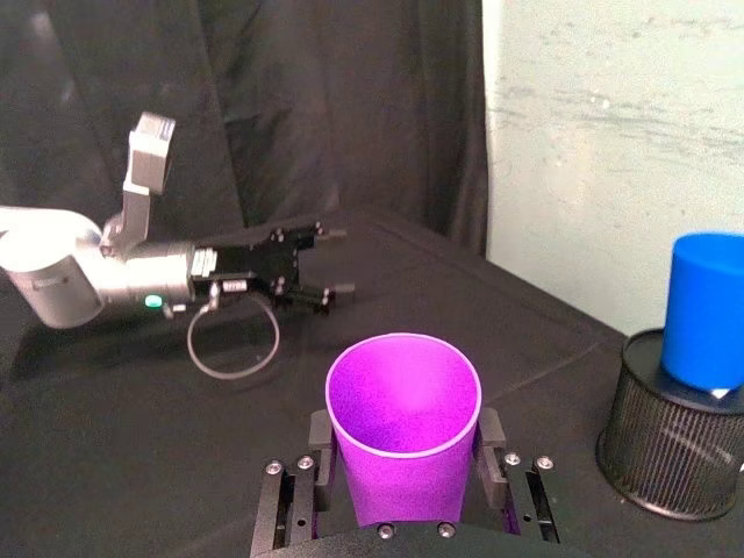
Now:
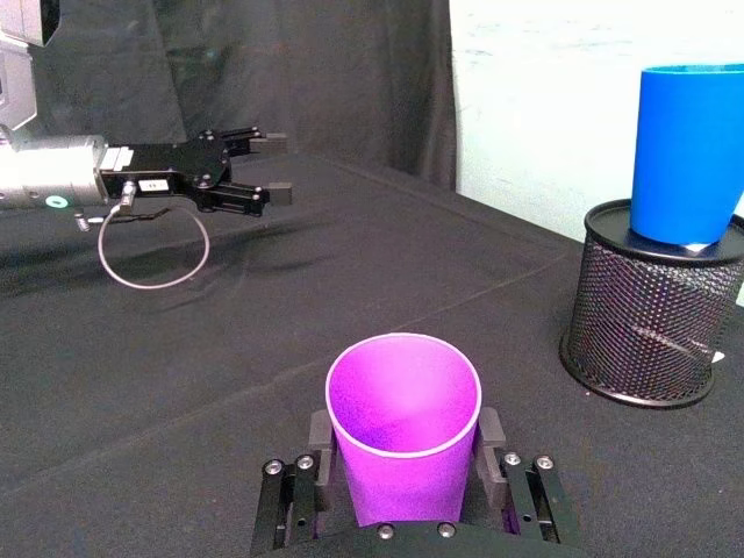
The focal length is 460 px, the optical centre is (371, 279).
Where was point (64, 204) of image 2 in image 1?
[159, 303]
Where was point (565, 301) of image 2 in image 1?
[599, 396]
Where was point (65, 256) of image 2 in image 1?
[141, 325]
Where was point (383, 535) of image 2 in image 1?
on the gripper
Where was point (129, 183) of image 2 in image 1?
[214, 285]
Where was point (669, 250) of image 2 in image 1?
[694, 397]
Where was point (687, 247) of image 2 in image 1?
[710, 391]
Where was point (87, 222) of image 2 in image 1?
[173, 311]
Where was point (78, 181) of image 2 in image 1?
[172, 282]
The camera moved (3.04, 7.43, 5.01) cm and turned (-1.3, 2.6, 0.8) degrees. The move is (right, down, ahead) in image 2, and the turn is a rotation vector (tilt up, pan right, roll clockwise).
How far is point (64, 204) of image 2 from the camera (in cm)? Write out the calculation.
Match in image 1: (159, 303)
Lens distortion: small
With the camera's turn undone = (159, 303) rotated by (1.3, -2.6, -0.8) degrees = (134, 296)
Parallax in y = 296 - 204 = 92 px
Pixels from centre = 296 - 279 = 17 px
Depth = (focal length × move down - pixels from centre × move ahead) / parallax = (460 × 7.43 - 17 × 5.01) / 92 = (3417.8 - 85.17) / 92 = 3332.63 / 92 = 36.2 cm
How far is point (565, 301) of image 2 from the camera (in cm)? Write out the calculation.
Match in image 1: (599, 396)
Lens distortion: small
With the camera's turn undone = (599, 396) rotated by (1.3, -2.6, -0.8) degrees = (574, 380)
Parallax in y = 380 - 301 = 79 px
Pixels from centre = 380 - 279 = 101 px
Depth = (focal length × move down - pixels from centre × move ahead) / parallax = (460 × 7.43 - 101 × 5.01) / 79 = (3417.8 - 506.01) / 79 = 2911.79 / 79 = 36.9 cm
